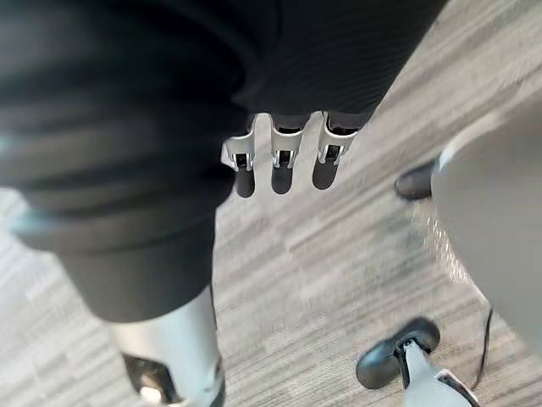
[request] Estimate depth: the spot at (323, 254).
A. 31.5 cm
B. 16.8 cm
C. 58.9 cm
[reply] C.
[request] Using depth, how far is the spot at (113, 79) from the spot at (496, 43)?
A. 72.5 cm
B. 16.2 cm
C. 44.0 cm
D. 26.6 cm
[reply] A.
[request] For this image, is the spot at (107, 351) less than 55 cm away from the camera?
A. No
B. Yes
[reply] A.
